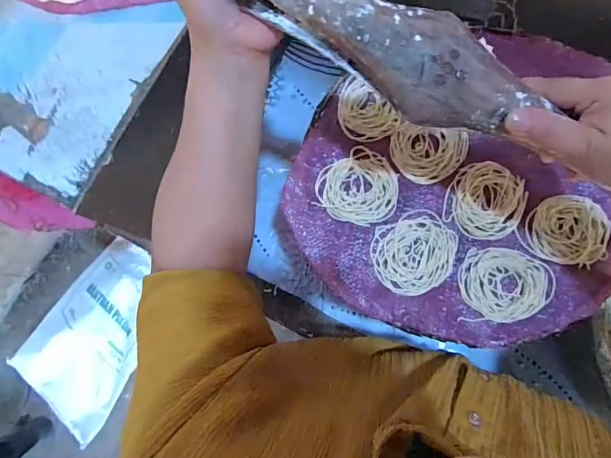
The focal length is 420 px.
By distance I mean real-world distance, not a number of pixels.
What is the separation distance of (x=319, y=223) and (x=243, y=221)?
8.9cm

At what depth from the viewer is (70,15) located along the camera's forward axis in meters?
0.47

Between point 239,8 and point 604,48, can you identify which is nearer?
point 239,8

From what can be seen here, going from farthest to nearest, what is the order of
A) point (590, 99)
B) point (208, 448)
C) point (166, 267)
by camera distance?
point (166, 267) → point (590, 99) → point (208, 448)

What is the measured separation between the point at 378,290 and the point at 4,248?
1.27 m

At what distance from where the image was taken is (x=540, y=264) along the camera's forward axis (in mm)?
399

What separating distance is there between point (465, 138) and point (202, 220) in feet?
0.91

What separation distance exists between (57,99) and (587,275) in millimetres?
552

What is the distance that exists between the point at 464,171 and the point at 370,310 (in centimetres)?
17.0

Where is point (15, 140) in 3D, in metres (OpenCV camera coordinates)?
(-0.287, -0.089, 0.440)

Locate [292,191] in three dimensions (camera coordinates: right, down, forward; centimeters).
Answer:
(-1.3, -3.8, 42.8)

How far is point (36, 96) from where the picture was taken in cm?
44.9

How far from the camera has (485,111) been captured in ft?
0.90

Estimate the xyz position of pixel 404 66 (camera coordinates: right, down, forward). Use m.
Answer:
(0.064, -0.105, 0.269)

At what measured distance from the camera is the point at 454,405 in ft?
1.04

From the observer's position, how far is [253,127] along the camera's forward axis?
337 millimetres

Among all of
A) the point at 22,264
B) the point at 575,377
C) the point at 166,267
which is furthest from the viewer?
the point at 22,264

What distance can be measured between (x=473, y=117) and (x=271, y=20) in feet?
0.49

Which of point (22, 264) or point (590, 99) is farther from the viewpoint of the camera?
point (22, 264)

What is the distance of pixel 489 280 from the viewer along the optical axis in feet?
1.32

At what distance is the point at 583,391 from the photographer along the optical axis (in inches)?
21.46

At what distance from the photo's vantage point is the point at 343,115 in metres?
0.44

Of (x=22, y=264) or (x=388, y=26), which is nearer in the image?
(x=388, y=26)
